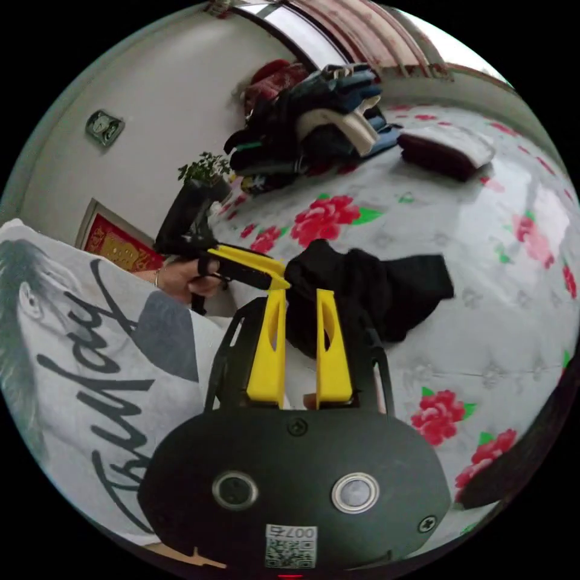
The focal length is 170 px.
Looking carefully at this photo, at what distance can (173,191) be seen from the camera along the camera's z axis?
1.274 meters

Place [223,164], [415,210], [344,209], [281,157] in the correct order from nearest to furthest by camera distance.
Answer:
[415,210]
[344,209]
[281,157]
[223,164]

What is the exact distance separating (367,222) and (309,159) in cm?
49.7

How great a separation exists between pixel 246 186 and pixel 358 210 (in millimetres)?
664

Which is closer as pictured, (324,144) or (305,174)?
(324,144)

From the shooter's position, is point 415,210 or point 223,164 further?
point 223,164

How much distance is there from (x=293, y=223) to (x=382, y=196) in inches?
10.31

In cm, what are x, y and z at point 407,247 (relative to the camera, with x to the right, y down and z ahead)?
(21.9, -8.9, 26.2)

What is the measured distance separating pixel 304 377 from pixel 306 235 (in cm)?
33.5

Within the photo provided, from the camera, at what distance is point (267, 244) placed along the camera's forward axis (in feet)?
1.663

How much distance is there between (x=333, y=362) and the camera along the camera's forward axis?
71 millimetres

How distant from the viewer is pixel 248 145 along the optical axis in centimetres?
54.3

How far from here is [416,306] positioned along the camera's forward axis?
0.175 metres

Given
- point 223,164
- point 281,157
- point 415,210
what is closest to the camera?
point 415,210

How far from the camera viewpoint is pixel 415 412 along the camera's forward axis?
15.8 cm

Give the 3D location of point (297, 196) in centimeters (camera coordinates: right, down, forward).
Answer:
(3.4, -36.7, 56.5)

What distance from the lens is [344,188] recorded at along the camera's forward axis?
44.4 centimetres

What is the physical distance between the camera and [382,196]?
0.350m

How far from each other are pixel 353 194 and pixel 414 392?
475 millimetres

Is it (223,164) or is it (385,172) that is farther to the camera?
(223,164)

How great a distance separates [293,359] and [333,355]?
23.5 centimetres

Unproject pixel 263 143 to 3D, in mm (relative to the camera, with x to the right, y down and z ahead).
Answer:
(-100, -614, 520)

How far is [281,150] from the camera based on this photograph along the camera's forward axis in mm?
545
